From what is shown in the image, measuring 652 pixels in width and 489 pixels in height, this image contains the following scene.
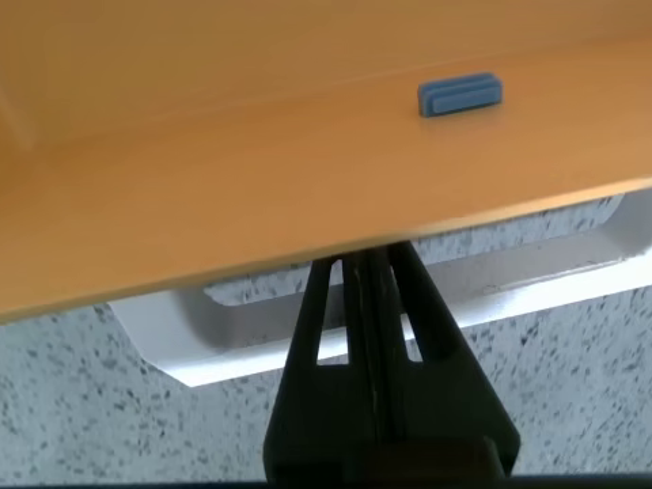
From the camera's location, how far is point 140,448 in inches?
6.58

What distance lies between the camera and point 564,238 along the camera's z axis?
126 millimetres

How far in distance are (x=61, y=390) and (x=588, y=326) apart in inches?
7.62

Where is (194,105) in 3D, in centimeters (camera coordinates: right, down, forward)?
(-3.2, -3.4, 10.7)

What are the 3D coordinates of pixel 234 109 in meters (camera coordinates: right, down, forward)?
(-0.022, -0.033, 0.105)

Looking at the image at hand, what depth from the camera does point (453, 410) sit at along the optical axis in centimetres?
7.3

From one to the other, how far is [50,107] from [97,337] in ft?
0.23

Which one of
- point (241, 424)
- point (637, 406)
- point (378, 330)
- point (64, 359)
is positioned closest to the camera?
point (378, 330)

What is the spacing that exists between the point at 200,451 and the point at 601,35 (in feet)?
0.62

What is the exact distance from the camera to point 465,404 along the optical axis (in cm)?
7.4

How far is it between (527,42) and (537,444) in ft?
0.60

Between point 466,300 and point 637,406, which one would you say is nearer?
point 466,300

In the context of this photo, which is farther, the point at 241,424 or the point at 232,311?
the point at 241,424

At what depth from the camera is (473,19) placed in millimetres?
102

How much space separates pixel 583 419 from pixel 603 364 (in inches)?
1.38

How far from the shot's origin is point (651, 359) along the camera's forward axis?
187 millimetres

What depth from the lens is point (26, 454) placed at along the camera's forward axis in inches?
6.28

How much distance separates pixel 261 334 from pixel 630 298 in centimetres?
14.1

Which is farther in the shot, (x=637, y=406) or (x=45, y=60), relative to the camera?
(x=637, y=406)

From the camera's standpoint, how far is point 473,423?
7.1 cm

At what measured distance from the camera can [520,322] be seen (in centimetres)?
16.3

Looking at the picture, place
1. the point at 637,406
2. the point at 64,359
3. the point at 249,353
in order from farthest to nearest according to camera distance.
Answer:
the point at 637,406, the point at 64,359, the point at 249,353

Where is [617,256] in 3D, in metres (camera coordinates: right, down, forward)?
(0.080, 0.003, 0.120)
